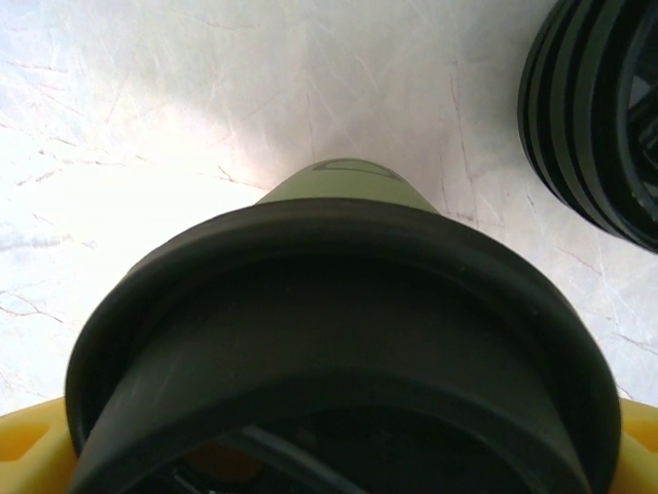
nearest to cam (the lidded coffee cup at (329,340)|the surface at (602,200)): the lidded coffee cup at (329,340)
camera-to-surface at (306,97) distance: 0.145 m
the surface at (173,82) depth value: 0.145 m
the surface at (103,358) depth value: 0.061 m
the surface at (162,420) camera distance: 0.044 m
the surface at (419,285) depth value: 0.049 m
